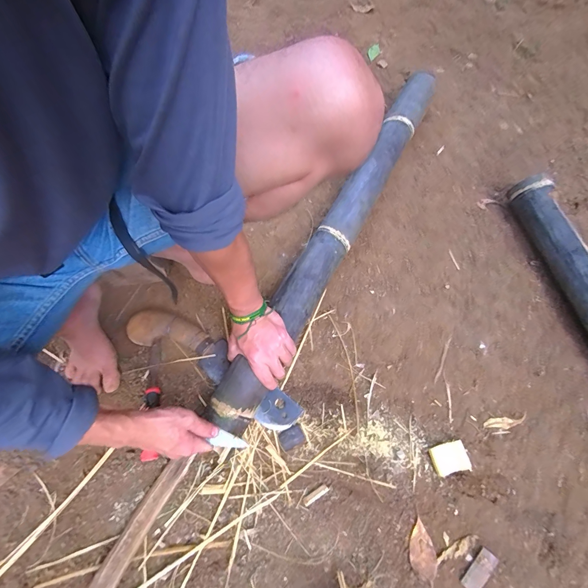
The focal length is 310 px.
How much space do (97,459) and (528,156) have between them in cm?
116.5

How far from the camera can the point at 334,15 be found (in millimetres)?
1062

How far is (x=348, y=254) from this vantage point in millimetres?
690

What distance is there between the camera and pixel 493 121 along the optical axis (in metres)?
0.80

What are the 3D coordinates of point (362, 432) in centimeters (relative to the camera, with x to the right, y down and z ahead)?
(12.5, 25.3, 55.8)

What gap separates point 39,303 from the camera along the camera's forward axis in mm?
411

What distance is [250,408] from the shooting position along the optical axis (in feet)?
1.69

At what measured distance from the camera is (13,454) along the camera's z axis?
0.55m

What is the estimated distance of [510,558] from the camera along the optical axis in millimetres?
493

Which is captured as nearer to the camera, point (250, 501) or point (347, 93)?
point (347, 93)

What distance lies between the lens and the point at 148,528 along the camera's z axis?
48.3 centimetres

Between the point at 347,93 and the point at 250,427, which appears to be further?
the point at 250,427

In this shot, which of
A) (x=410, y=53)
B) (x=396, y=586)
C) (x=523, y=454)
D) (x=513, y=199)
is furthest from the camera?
(x=410, y=53)

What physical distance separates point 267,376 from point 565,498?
53.6 centimetres

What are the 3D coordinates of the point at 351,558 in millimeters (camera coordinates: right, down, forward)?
(92, 425, 492)

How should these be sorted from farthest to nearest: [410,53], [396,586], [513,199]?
[410,53] > [513,199] > [396,586]

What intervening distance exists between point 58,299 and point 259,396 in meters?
0.33

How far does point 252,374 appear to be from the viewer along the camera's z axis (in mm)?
518

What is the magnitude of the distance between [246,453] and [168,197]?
1.507 ft

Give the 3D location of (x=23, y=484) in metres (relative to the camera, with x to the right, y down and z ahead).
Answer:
(-0.465, 0.328, 0.526)

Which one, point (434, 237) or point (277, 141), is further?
point (434, 237)

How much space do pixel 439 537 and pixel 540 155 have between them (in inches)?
35.11

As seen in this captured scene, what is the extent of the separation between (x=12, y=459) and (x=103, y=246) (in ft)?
1.44
